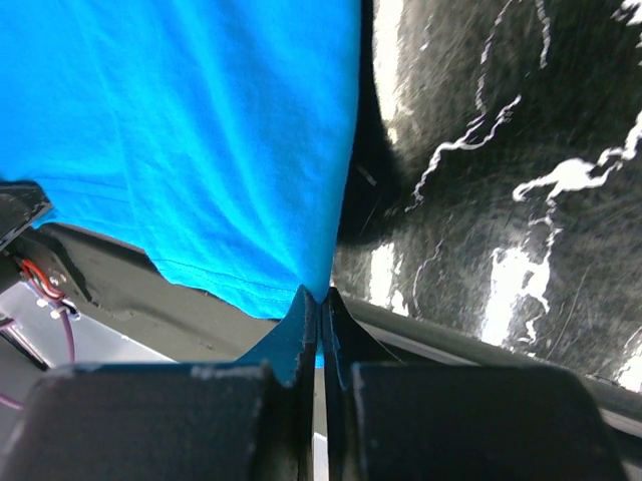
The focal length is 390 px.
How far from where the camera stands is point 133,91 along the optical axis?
153mm

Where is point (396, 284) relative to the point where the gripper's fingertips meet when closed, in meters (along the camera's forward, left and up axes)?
(0.012, -0.031, 0.003)

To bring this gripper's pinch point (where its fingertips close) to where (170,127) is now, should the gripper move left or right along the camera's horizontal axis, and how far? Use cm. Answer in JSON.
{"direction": "left", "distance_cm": 5.9}

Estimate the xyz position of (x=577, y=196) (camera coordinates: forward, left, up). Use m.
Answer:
(0.107, -0.069, 0.013)

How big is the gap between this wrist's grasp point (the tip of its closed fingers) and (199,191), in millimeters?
67

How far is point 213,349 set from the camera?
0.292 m

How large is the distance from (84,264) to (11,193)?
0.124m

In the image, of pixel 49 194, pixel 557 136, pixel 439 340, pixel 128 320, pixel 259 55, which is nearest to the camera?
pixel 557 136

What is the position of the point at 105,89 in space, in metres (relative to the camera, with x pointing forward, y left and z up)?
(0.160, 0.090, 0.064)

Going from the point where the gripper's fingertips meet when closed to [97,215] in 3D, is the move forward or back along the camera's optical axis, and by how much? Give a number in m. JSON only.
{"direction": "forward", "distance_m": 0.059}

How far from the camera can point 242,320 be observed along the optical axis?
244mm

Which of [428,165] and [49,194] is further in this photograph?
[49,194]

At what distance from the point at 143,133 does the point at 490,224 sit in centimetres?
13.9

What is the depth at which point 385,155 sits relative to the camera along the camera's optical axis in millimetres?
128

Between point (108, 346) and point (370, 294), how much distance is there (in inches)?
14.60

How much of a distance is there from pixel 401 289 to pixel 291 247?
0.049m

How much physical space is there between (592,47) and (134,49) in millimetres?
143

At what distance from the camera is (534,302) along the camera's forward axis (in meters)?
0.135

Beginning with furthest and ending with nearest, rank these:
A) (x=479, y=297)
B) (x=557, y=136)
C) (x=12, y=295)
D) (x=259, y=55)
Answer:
1. (x=12, y=295)
2. (x=479, y=297)
3. (x=259, y=55)
4. (x=557, y=136)

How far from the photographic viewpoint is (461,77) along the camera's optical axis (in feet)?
0.336

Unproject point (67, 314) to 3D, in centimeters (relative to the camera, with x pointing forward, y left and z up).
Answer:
(42.8, 28.3, -7.6)

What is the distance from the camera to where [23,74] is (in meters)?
0.179

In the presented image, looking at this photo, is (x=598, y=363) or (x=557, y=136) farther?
(x=598, y=363)

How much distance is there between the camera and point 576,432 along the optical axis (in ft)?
0.100

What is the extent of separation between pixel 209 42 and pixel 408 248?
0.097 metres

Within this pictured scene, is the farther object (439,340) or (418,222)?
(439,340)

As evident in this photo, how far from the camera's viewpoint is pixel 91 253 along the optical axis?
0.973 ft
